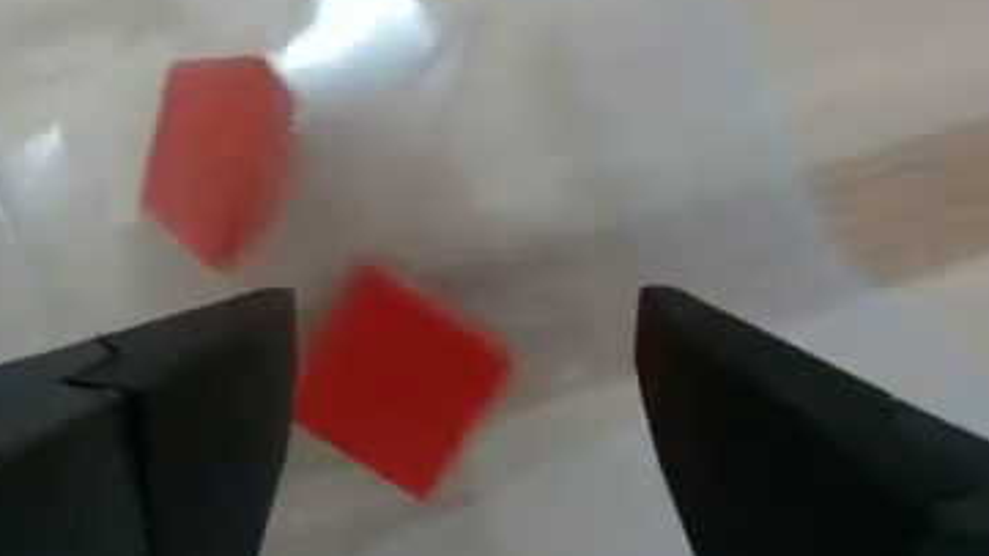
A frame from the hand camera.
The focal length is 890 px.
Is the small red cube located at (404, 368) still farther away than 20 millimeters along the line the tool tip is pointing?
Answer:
yes
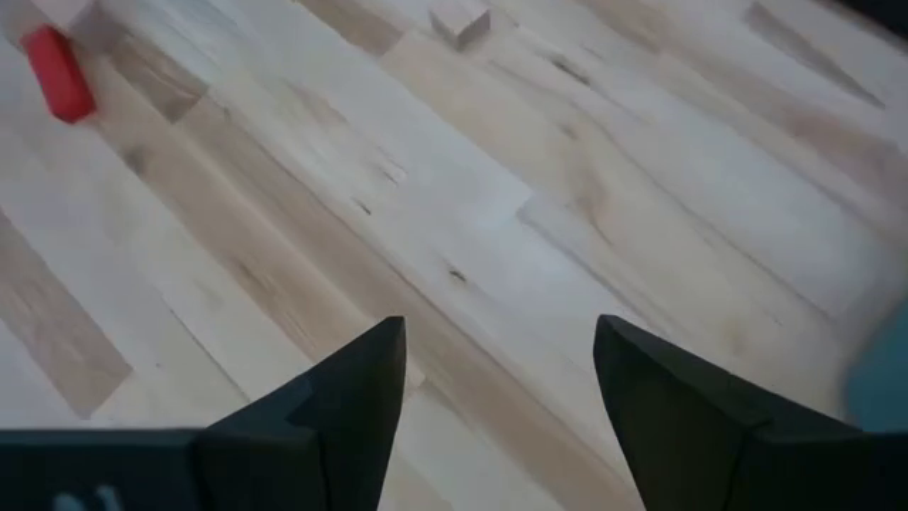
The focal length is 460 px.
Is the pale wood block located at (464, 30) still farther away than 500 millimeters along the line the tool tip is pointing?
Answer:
no
